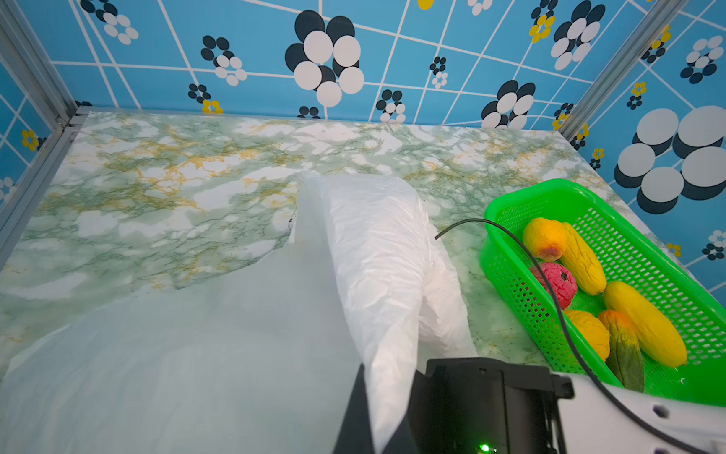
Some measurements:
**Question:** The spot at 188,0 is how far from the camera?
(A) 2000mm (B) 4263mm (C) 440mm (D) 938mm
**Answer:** (C) 440mm

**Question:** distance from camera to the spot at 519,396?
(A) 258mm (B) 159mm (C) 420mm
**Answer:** (B) 159mm

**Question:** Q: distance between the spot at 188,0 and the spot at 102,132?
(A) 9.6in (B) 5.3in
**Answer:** (A) 9.6in

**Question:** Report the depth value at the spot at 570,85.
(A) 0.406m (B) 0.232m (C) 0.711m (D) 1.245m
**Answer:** (C) 0.711m

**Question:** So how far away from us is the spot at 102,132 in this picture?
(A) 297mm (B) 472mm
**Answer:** (B) 472mm

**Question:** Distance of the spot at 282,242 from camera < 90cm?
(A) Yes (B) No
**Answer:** (A) Yes

